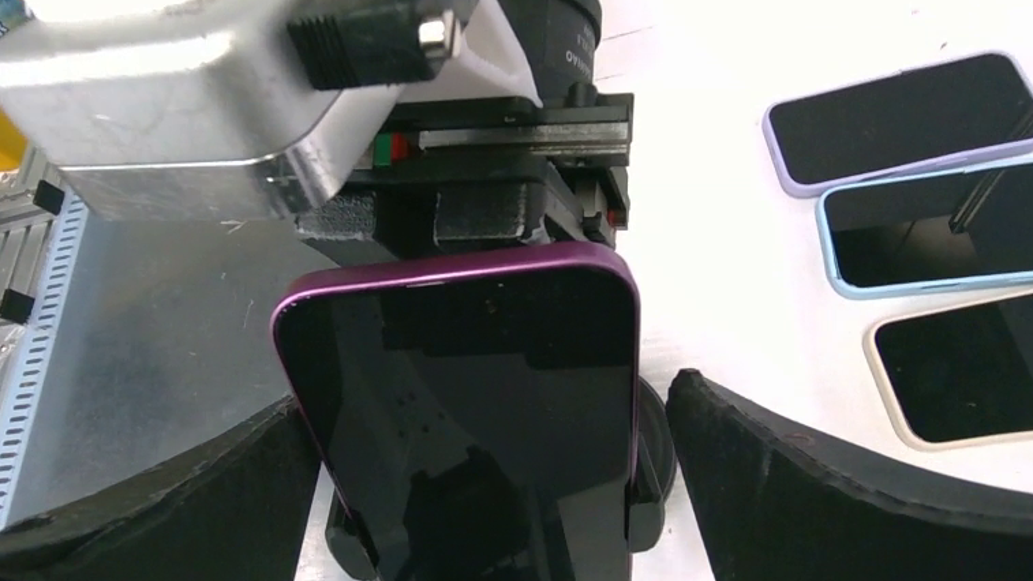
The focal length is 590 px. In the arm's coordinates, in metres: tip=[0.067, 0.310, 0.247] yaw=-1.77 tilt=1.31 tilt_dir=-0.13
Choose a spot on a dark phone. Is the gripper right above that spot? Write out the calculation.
Dark phone: at (970, 224)
Spot straight below the gripper: (495, 384)
Error right in the image ≈ 0.228 m
Error up in the image ≈ 0.144 m
Image right, in the arm's axes = (cos(yaw), sin(yaw)) = (cos(-1.77), sin(-1.77)) = (-0.198, -0.980)
Image up, in the arm's axes = (-sin(yaw), cos(yaw)) = (0.980, -0.198)
Move = error right × image right + error up × image up = 0.228 × (-0.198, -0.980) + 0.144 × (0.980, -0.198) = (0.096, -0.252) m
Target = tip + move = (0.067, 0.310) + (0.096, -0.252) = (0.163, 0.058) m
Length of the move = √(0.096² + (-0.252)²) = 0.270 m
Lined up (within 0.02 m)? 0.270 ≥ 0.02, so no
